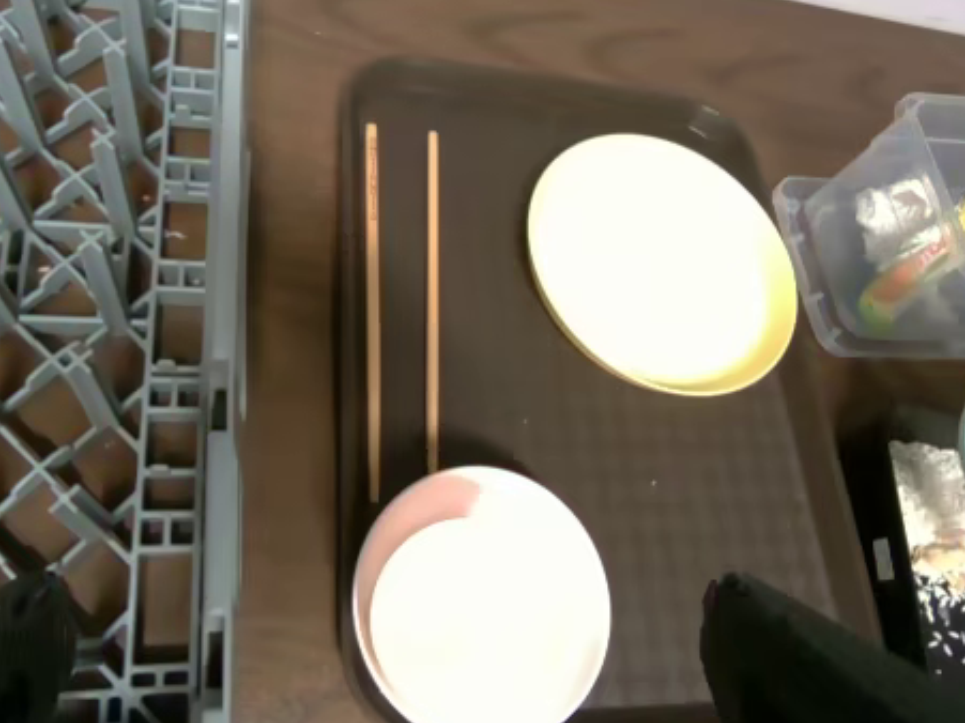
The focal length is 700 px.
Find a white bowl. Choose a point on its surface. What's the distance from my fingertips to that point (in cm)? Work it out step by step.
Where the fingertips would meet: at (374, 613), depth ≈ 9.5 cm
White bowl: at (478, 582), depth ≈ 35.1 cm
Ahead = object depth - fingertip depth = 35.1 - 9.5 = 25.6 cm
Right of the fingertips ≈ 5.0 cm
Down from the fingertips ≈ 7.5 cm
Distance = √(ahead² + right² + down²) = √(25.6² + 5.0² + 7.5²) = 27.1 cm
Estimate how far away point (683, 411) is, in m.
0.415
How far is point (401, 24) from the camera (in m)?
0.487
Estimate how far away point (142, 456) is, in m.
0.331
